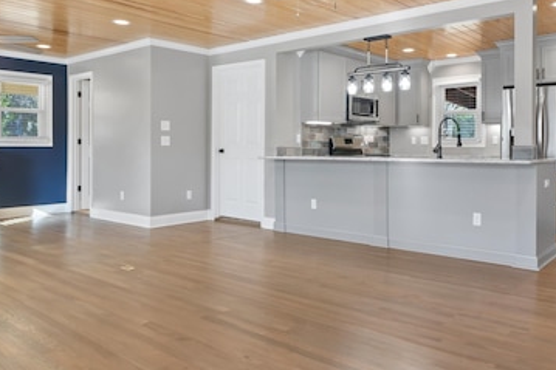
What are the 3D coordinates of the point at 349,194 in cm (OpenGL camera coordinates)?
(81, -9, -541)

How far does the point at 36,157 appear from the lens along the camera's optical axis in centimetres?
796

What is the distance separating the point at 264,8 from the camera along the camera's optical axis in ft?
15.9

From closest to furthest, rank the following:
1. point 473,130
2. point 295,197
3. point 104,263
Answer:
point 104,263 → point 295,197 → point 473,130

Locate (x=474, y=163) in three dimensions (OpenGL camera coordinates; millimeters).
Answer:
(1809, 201, -4306)

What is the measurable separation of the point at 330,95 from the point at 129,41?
9.28 feet

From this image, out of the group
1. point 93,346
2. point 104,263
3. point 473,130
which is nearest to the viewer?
point 93,346

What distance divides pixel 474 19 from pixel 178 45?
13.3 ft

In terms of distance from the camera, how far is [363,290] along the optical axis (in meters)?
3.64

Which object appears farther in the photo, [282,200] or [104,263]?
[282,200]

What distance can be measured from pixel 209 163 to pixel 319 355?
16.1ft

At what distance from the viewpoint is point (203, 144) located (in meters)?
7.17

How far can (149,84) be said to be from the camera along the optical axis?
652 cm

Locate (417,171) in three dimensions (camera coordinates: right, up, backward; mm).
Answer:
(1405, 144, -4768)

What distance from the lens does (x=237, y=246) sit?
17.4ft

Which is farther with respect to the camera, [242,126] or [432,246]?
[242,126]

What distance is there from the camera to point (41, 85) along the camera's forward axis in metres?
7.93

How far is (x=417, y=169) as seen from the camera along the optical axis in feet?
15.6

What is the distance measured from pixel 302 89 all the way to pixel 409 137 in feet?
8.19

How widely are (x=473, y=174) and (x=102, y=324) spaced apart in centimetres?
325

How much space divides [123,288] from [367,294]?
183 centimetres

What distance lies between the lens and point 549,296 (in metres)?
3.36

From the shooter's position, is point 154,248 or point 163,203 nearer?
point 154,248
